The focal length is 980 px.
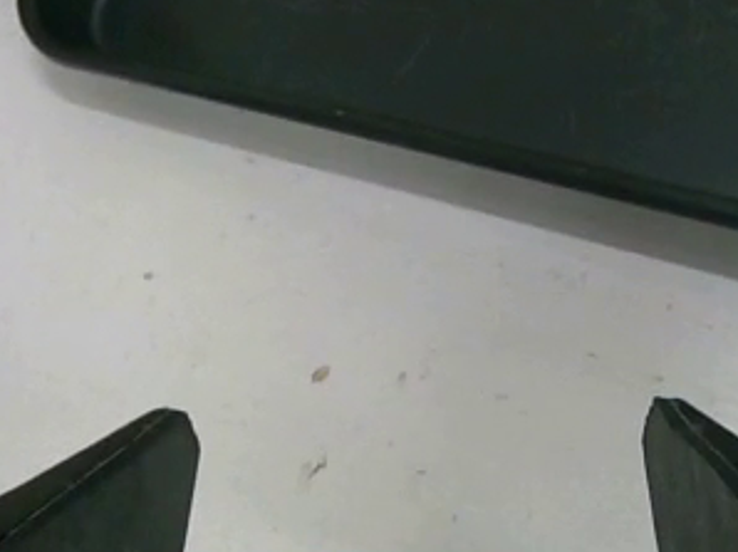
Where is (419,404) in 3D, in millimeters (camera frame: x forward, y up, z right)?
(269, -36, 14)

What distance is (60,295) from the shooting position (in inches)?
12.73

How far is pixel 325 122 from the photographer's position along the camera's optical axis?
293 mm

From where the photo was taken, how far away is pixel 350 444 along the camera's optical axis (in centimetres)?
27.1

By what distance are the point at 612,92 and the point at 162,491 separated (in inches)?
7.83

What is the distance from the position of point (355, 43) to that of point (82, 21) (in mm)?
107

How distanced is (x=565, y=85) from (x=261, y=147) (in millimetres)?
99

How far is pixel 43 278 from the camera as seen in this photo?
0.328 meters

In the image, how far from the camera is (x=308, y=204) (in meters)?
0.306

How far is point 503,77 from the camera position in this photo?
299 mm

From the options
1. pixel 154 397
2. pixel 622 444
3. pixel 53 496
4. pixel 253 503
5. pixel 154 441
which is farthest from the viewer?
pixel 154 397

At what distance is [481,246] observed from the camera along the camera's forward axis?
0.281 meters

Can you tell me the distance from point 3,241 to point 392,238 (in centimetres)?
13.9

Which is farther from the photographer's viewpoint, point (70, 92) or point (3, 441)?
point (70, 92)

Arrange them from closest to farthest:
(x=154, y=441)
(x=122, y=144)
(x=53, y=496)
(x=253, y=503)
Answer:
1. (x=53, y=496)
2. (x=154, y=441)
3. (x=253, y=503)
4. (x=122, y=144)

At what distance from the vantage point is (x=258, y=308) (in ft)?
0.976

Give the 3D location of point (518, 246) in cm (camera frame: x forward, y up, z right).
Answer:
(27.7, 0.8, 4.3)

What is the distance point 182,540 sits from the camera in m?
0.144

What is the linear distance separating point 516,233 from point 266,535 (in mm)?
110

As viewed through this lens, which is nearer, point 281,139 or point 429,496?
point 429,496

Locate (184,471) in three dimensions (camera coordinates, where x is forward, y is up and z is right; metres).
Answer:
(0.146, -0.029, -0.027)

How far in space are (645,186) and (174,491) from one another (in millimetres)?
157

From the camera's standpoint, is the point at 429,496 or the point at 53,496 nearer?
the point at 53,496
